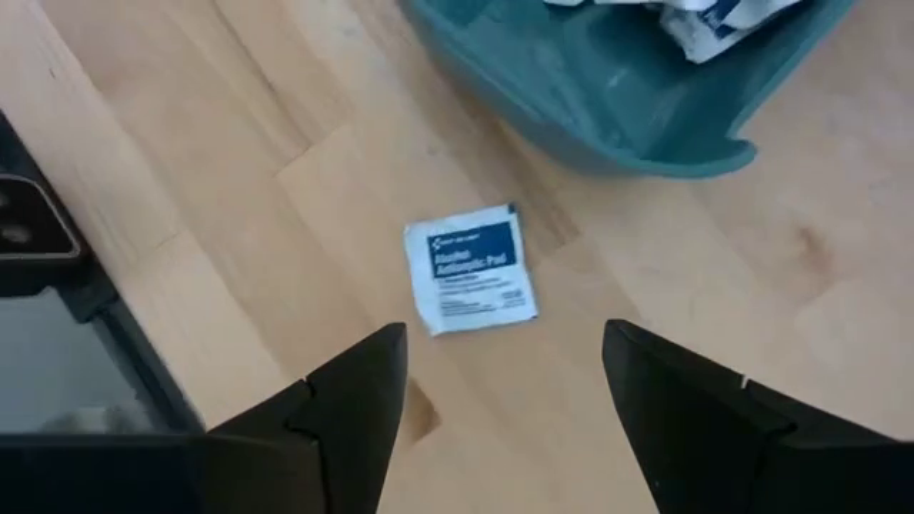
Input: Nudging the teal tray at (627, 99) so it sits further from the image's vertical centre line means moving it which way, left or right?
Output: right
Input: If the robot was trying to centre the teal tray at (627, 99), did its aim overshoot to the right?
Output: no
